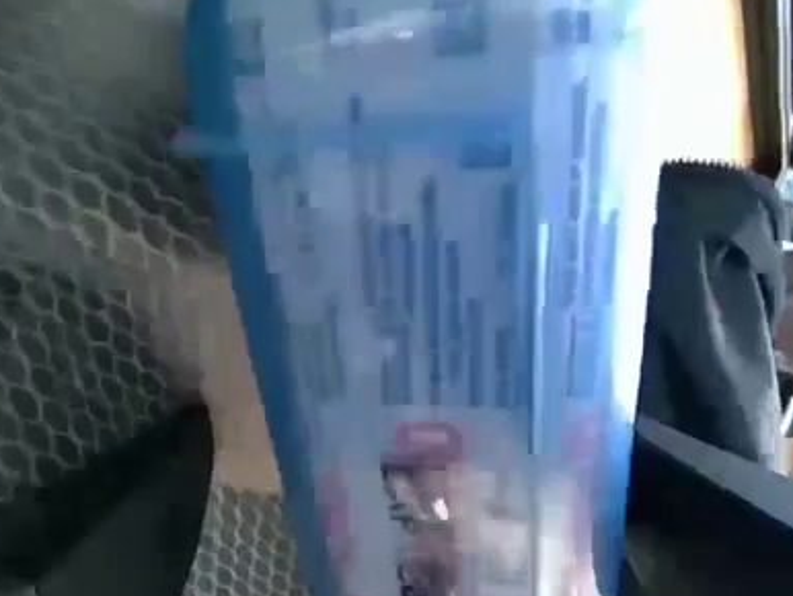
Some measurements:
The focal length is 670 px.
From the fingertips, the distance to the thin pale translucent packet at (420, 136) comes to 0.06 m.
